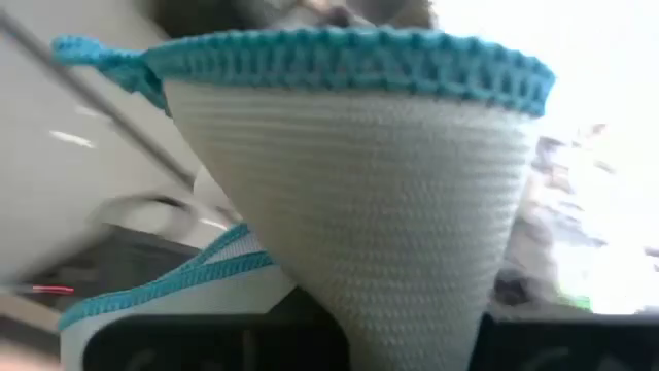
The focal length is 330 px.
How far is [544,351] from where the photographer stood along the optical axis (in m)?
0.036

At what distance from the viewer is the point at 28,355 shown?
0.265m

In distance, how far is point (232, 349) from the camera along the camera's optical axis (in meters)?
0.036

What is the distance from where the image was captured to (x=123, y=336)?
0.117ft

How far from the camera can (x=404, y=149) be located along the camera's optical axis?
4.9cm

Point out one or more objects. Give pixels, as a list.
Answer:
- clamped towel (359, 196)

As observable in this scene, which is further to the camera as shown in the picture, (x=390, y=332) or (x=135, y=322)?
(x=390, y=332)

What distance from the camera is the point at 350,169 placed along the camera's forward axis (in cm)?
4.9

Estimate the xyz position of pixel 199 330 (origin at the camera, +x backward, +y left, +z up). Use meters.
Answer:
(-0.035, 0.014, -0.015)

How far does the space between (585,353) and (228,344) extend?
3.9 cm

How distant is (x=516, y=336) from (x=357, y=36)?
0.041m

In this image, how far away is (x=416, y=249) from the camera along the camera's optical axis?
2.07 inches

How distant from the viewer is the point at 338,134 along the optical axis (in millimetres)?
48

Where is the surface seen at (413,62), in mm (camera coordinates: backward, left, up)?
(-46, -11, 18)

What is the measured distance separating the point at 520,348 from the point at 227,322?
0.032m
